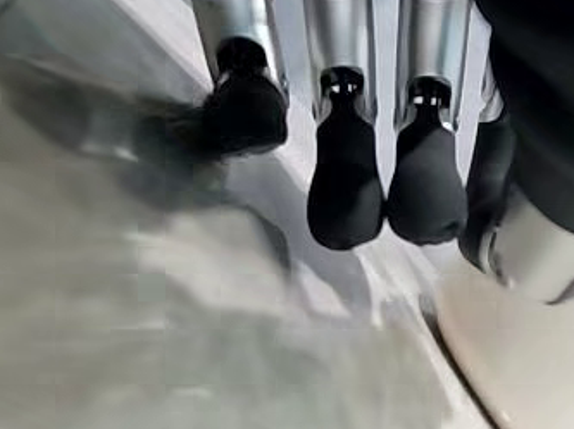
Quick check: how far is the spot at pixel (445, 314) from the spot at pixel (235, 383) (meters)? Around 0.133 meters.
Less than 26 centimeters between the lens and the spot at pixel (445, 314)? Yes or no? yes
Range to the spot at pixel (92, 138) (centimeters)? 10.6 centimeters or so.
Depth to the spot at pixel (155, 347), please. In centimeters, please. 8.5 centimeters.
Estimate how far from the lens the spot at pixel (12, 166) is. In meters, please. Approximately 0.084 meters.
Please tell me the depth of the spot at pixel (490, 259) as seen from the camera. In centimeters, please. The depth is 11.5 centimeters.
